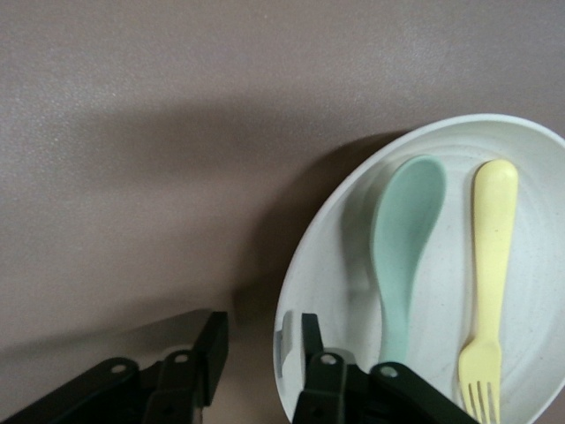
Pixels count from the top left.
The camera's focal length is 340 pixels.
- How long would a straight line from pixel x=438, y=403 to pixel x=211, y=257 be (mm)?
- About 101 millimeters
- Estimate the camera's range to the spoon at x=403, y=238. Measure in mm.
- About 165 millimeters
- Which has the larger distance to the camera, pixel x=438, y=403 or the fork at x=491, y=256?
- The fork at x=491, y=256
